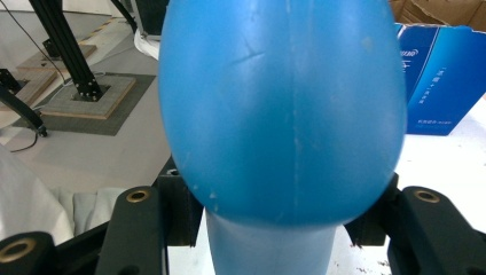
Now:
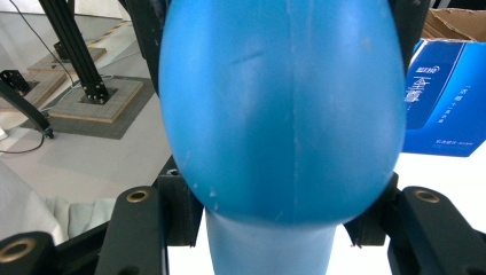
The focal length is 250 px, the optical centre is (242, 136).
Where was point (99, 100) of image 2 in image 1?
[91, 97]
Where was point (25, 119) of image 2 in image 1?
[17, 118]
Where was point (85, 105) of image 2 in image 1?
[78, 103]
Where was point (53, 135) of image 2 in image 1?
[46, 133]
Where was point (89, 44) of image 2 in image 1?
[80, 41]
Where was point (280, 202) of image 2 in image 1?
moved
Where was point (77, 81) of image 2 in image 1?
[68, 79]
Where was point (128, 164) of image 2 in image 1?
[124, 159]
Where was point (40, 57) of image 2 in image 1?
[29, 55]
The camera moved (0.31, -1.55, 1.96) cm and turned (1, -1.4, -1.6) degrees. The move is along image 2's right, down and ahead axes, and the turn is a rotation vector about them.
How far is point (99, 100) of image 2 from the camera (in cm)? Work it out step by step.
Same point in image 1: (91, 97)
Lens distortion: small
With the camera's turn undone = (91, 97) rotated by (-1, 1.4, 1.6) degrees = (101, 98)
Parallax in x = 101 - 99 = 2 px, too small to triangulate
Estimated depth ~ 149.6 cm
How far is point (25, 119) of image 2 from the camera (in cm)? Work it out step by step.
Same point in image 1: (17, 118)
Lens distortion: small
With the camera's turn undone = (17, 118) rotated by (-1, 1.4, 1.6) degrees = (29, 117)
Parallax in x = 29 - 25 = 4 px, too small to triangulate
Estimated depth ~ 141.2 cm
